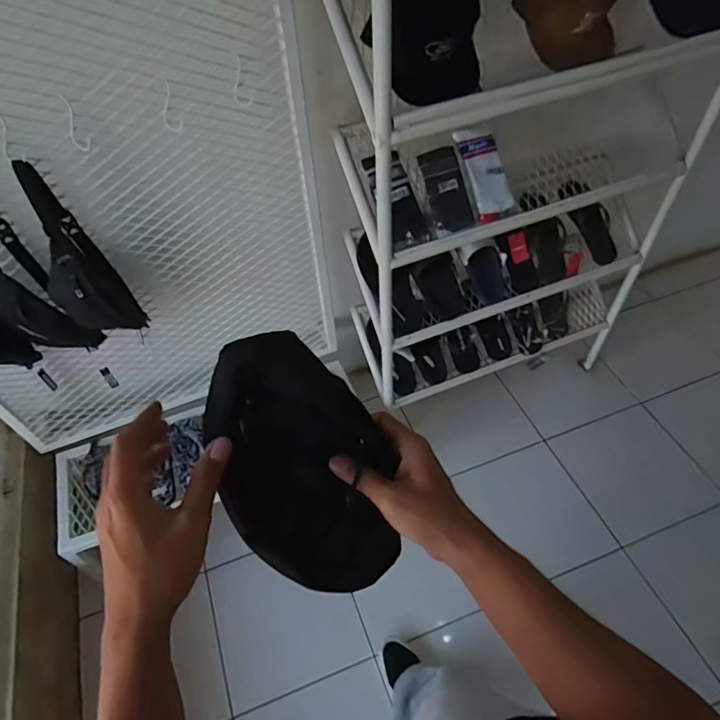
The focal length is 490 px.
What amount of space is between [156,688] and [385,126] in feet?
2.78

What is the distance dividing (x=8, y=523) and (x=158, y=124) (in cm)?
111.2

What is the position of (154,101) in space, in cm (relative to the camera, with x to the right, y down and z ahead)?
(-38.1, -47.6, 91.5)

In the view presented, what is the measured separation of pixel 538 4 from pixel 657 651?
1.55 metres

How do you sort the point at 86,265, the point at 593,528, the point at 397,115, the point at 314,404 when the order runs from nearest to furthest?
the point at 314,404, the point at 397,115, the point at 86,265, the point at 593,528

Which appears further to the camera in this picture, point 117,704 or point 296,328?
point 296,328

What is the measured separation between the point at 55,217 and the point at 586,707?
1131mm

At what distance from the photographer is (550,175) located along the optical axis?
117.3cm

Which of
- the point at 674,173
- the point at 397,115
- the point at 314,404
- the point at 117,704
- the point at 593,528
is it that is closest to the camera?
the point at 117,704

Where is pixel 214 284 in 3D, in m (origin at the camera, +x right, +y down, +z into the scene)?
(-0.374, -0.193, 1.257)

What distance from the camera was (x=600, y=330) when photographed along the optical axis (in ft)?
5.67

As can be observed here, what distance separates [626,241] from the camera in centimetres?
147.1

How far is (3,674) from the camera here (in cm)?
105.7

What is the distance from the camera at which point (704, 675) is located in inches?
49.36

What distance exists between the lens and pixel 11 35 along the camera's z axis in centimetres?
77.7

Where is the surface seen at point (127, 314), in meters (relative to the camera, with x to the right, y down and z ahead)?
(-0.568, -0.109, 1.181)

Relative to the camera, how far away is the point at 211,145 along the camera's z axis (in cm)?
101.1

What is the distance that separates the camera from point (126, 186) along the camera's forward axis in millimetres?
1021

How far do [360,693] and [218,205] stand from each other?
1.33 metres

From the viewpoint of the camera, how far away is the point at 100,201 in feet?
3.34

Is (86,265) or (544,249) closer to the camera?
(86,265)

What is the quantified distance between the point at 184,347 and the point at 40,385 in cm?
37.6

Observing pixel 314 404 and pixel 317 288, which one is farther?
pixel 317 288
